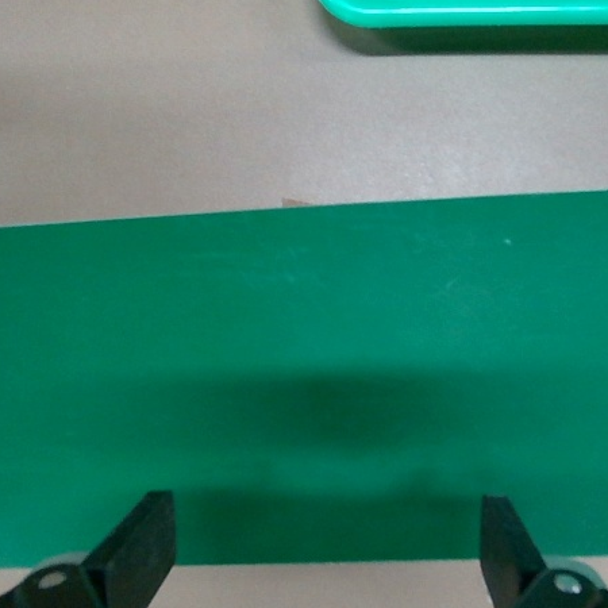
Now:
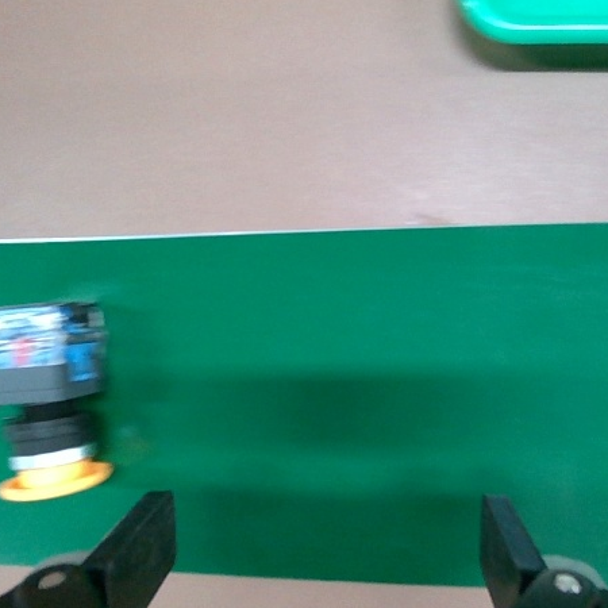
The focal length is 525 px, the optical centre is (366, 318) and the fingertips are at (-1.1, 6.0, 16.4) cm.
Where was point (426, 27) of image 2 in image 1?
[285, 14]
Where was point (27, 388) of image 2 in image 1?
out of view
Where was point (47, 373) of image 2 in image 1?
out of view
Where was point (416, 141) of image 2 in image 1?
[282, 126]
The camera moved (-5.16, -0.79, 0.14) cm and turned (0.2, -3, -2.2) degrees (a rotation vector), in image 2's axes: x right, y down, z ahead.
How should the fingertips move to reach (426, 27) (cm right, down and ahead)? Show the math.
In image 1: (285, 14)
Lens distortion: small
With the camera's turn undone = (285, 14) rotated by (-0.2, 3, 2.2) degrees = (325, 16)
Disparity in x = 325 - 426 = -101 px
Pixels from centre = 325 - 366 = -41 px
Depth = (focal length * move right - pixels from centre * move ahead) / disparity = (525 * (-5.16) - (-41) * 0.14) / (-101) = (-2709 - (-5.74)) / (-101) = -2703.26 / (-101) = 26.8 cm
Right of the camera ≈ 3.0 cm
Down from the camera ≈ -15.1 cm
From the fingertips = (right, down, depth) - fingertips = (3.0, -15.1, 26.8) - (-1.1, 6.0, 16.4) = (4.1, -21.1, 10.4) cm
Would the fingertips close on that exact spot? no
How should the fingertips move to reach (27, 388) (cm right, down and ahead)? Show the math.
In image 1: out of view, so can't triangulate
Estimated depth ≈ 21.1 cm
Right of the camera ≈ -13.8 cm
Down from the camera ≈ 2.9 cm
From the fingertips = (right, down, depth) - fingertips = (-13.8, 2.9, 21.1) - (-1.1, 6.0, 16.4) = (-12.7, -3.1, 4.7) cm
Would the fingertips close on that exact spot? no
